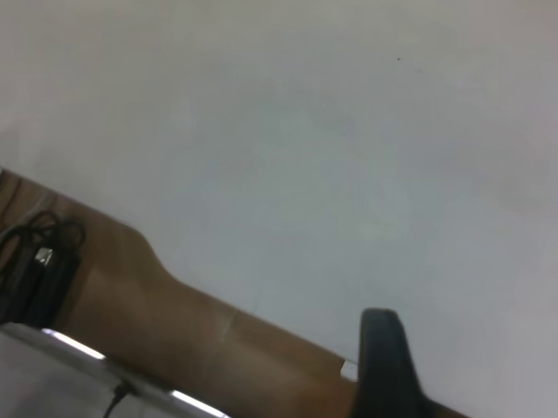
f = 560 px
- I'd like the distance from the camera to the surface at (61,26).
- 51.6 centimetres
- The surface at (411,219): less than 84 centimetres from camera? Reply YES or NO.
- YES
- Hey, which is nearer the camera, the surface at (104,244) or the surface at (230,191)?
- the surface at (230,191)
